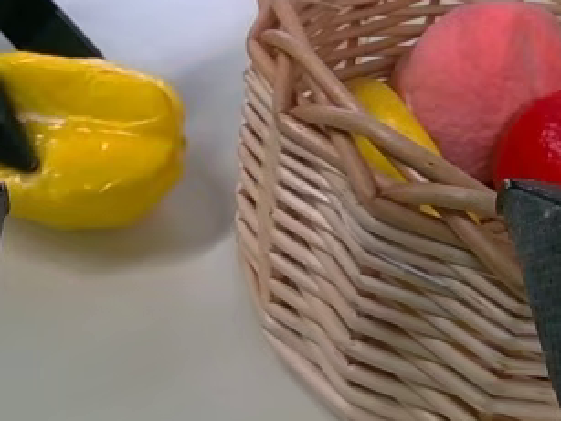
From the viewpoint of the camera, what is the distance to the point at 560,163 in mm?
223

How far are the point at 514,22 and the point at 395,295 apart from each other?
0.131 metres

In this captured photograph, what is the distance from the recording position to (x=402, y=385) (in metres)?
0.188

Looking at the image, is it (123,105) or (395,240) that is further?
(123,105)

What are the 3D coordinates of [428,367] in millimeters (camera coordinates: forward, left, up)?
(178, -34, -37)

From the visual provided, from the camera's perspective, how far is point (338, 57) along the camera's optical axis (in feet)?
0.878

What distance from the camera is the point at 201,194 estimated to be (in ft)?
0.917

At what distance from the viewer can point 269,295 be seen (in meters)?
0.218

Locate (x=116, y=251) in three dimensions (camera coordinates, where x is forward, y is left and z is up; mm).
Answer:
(251, 58, -15)

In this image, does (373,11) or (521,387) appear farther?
(373,11)

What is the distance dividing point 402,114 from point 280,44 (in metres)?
0.051

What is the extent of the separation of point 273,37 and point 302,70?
12 mm

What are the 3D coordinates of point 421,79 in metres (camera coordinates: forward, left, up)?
(0.264, -0.050, 0.047)

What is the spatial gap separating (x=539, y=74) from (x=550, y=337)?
0.179m

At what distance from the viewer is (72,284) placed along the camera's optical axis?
0.783 ft

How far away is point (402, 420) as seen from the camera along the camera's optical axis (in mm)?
195

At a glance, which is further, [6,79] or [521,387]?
[6,79]

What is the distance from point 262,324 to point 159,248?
52 millimetres

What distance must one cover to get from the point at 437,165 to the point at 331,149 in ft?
0.089

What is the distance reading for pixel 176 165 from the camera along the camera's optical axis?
24.4 centimetres

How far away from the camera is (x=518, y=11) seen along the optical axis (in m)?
0.256
